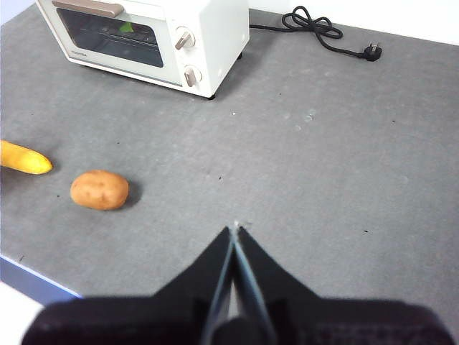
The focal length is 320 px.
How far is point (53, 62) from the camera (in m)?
0.778
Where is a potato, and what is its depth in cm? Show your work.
Pixel: (99, 190)
Opposite edges: (72, 183), (126, 196)
Size in pixels = sqrt((126 - 72)**2 + (196 - 183)**2) = 56 px
Actual size ~ 8.8 cm
Depth = focal length * actual size / size in pixels = 320 * 8.8 / 56 = 50.3 cm
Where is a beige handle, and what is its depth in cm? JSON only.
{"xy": [105, 11], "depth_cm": 52.9}
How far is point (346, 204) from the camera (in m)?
0.524
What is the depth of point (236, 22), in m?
0.650
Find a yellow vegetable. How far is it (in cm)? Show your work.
Pixel: (24, 159)
Opposite edges: (20, 170), (28, 149)
Size in pixels = sqrt((28 - 20)**2 + (170 - 149)**2) = 22 px
Actual size ~ 4.0 cm
Depth = focal length * actual size / size in pixels = 320 * 4.0 / 22 = 58.2 cm
